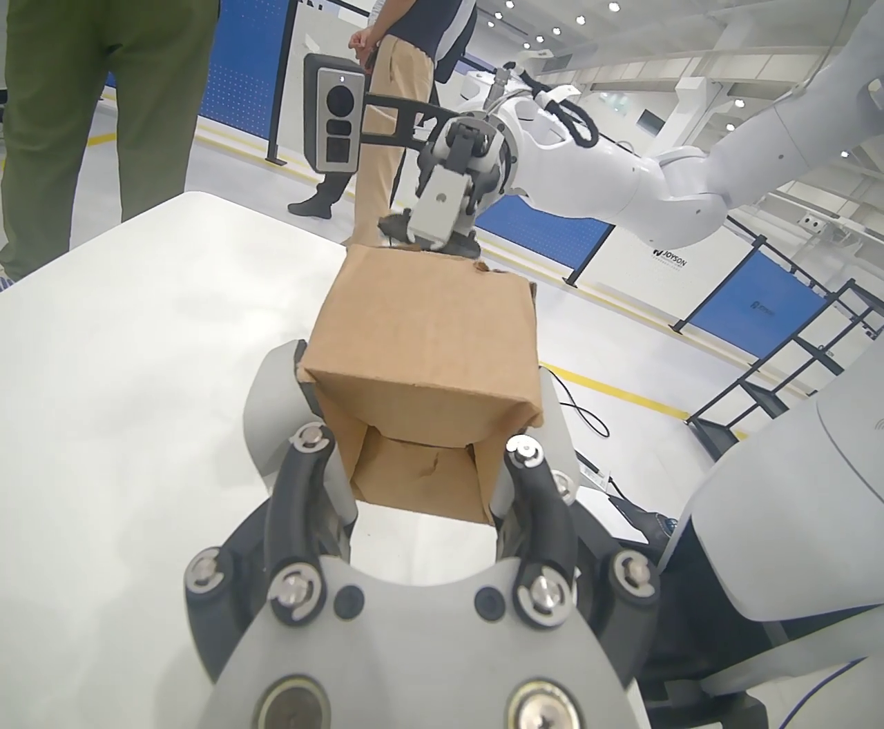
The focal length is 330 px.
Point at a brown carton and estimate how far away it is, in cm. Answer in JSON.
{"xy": [418, 360], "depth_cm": 10.7}
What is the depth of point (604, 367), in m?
2.21
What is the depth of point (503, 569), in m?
0.06
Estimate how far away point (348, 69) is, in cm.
19.4
